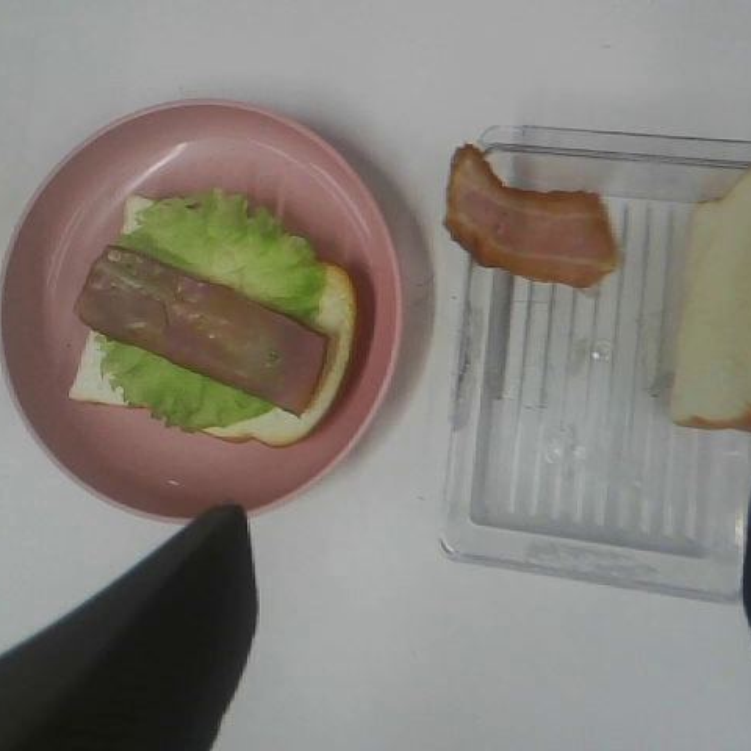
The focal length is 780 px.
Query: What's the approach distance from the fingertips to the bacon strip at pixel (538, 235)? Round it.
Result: Close to 0.28 meters.
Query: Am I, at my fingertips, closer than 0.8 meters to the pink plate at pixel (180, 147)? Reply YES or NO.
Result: YES
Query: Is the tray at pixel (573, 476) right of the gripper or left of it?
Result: right
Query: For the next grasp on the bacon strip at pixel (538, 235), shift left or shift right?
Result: My answer: right.
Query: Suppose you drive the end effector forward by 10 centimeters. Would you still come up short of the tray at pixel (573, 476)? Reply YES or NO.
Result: YES
